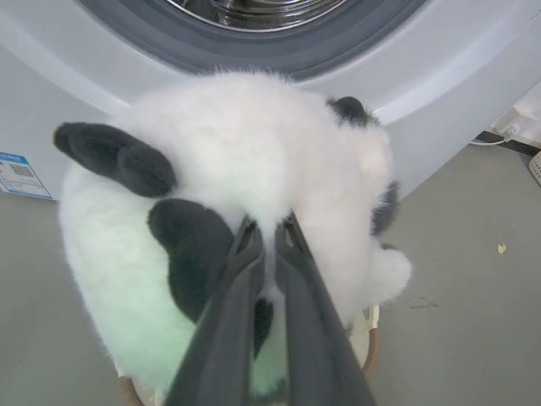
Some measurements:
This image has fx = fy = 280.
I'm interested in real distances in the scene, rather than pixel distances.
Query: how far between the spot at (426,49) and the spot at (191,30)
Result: 236 millimetres
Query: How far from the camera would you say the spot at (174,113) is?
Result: 115 millimetres
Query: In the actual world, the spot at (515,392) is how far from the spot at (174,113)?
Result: 775 millimetres
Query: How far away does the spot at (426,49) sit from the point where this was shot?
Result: 242 millimetres
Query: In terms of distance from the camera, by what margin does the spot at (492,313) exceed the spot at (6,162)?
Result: 234 millimetres
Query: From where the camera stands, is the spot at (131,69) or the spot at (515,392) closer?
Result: the spot at (131,69)
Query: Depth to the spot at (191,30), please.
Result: 286 millimetres
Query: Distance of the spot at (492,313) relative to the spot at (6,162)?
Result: 952 millimetres
